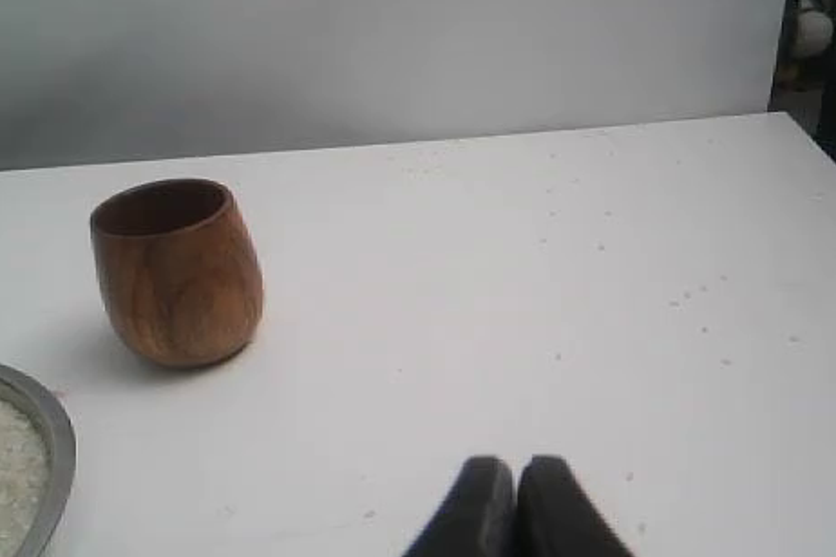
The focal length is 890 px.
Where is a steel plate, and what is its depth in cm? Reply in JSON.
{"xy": [38, 519], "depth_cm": 32.5}
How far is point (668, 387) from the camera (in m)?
0.424
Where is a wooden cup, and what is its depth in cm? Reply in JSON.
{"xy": [174, 273], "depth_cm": 41.1}
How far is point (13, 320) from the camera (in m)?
0.500
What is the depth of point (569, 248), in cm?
54.1
